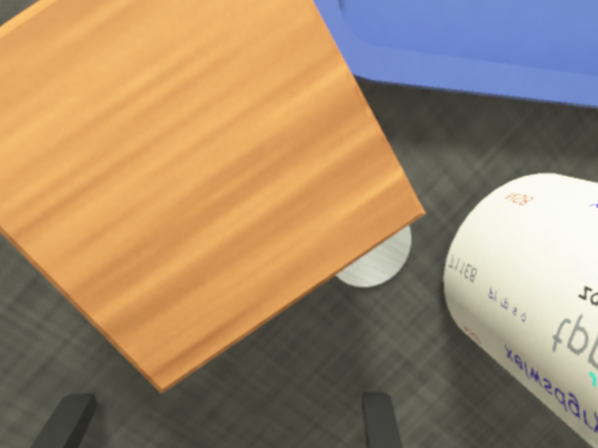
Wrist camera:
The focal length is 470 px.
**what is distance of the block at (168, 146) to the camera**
Maybe 6.2 centimetres.

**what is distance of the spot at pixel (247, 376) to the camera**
Maybe 12.9 centimetres.

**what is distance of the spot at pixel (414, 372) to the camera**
Maybe 14.0 centimetres.

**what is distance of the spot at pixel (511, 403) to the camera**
Maybe 15.1 centimetres.

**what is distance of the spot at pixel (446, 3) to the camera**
Maybe 11.1 centimetres.

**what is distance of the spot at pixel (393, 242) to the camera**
Maybe 12.5 centimetres.

